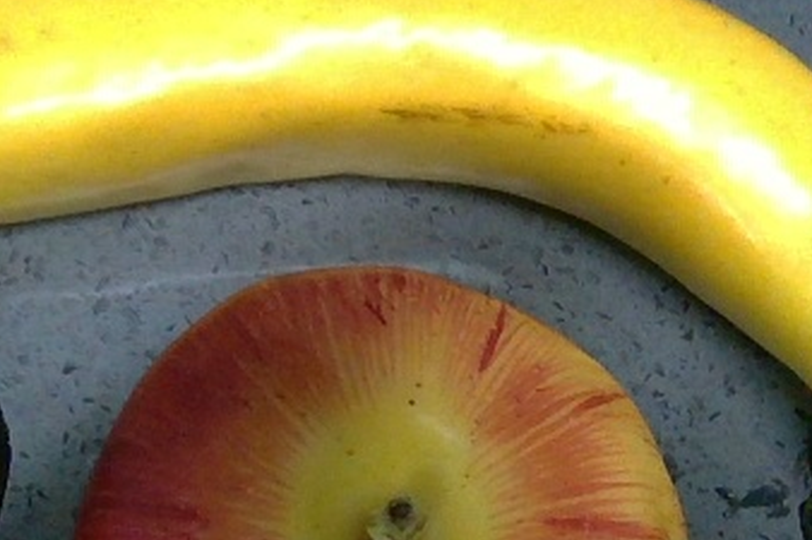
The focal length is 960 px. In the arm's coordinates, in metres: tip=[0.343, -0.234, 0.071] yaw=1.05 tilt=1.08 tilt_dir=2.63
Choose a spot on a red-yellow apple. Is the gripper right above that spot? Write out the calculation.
Red-yellow apple: at (375, 531)
Where the gripper would land: (388, 413)
Error right in the image: about -0.001 m
Error up in the image: about -0.014 m
Image right, in the arm's axes = (cos(yaw), sin(yaw)) = (cos(1.05), sin(1.05)) = (0.498, 0.867)
Image up, in the arm's axes = (-sin(yaw), cos(yaw)) = (-0.867, 0.498)
Move = error right * image right + error up * image up = -0.001 * (0.498, 0.867) + (-0.014) * (-0.867, 0.498) = (0.012, -0.008) m
Target = tip + move = (0.343, -0.234) + (0.012, -0.008) = (0.355, -0.242) m
Length of the move = sqrt(0.012^2 + (-0.008)^2) = 0.014 m
Lined up (within 0.02 m)? 0.014 < 0.02, so yes
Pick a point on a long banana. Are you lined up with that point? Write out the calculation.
Long banana: at (356, 80)
Where the gripper would land: (388, 413)
Error right in the image: about -0.002 m
Error up in the image: about 0.059 m
Image right, in the arm's axes = (cos(yaw), sin(yaw)) = (cos(1.05), sin(1.05)) = (0.498, 0.867)
Image up, in the arm's axes = (-sin(yaw), cos(yaw)) = (-0.867, 0.498)
Move = error right * image right + error up * image up = -0.002 * (0.498, 0.867) + 0.059 * (-0.867, 0.498) = (-0.052, 0.028) m
Target = tip + move = (0.343, -0.234) + (-0.052, 0.028) = (0.291, -0.206) m
Length of the move = sqrt((-0.052)^2 + 0.028^2) = 0.059 m
Lined up (within 0.02 m)? 0.059 >= 0.02, so no
